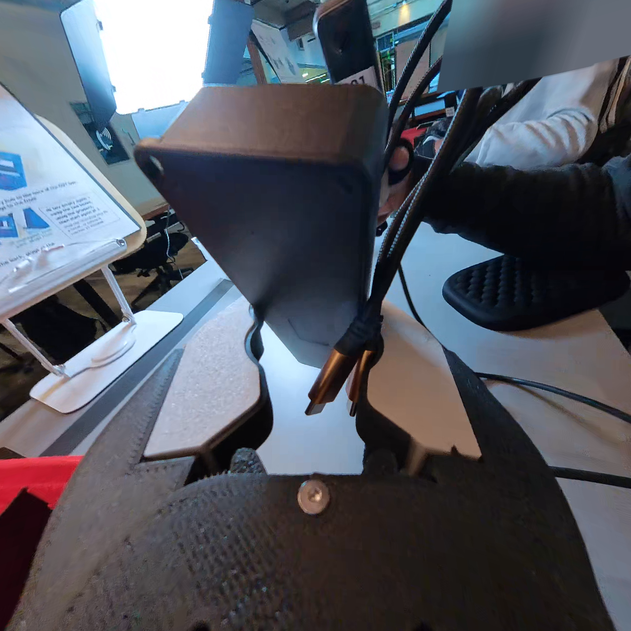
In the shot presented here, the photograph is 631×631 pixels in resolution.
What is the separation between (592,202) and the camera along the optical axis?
28.3cm

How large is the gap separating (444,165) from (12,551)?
34.3cm

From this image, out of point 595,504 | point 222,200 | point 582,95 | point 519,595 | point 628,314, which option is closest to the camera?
point 519,595

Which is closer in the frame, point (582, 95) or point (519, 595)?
point (519, 595)

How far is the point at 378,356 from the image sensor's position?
0.303ft

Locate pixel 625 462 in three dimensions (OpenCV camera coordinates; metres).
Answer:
(0.214, 0.101, 0.183)

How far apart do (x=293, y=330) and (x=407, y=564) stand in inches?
3.59

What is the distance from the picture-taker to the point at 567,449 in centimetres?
19.7

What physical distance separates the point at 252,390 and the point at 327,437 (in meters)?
0.202

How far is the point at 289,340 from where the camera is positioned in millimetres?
139

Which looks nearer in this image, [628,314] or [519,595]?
[519,595]

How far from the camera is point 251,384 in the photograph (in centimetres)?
7.8

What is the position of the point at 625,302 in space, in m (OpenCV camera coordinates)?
(0.401, -0.016, 0.343)

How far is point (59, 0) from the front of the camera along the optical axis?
3373 mm

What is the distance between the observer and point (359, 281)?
3.04 inches

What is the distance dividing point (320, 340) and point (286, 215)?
0.073 m

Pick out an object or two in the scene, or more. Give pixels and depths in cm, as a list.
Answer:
- printed sheet (58, 225): 38.5 cm
- dark flat box-shaped hub (272, 211): 6.1 cm
- worktop (526, 352): 27.0 cm

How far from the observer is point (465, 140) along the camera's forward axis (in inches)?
2.66
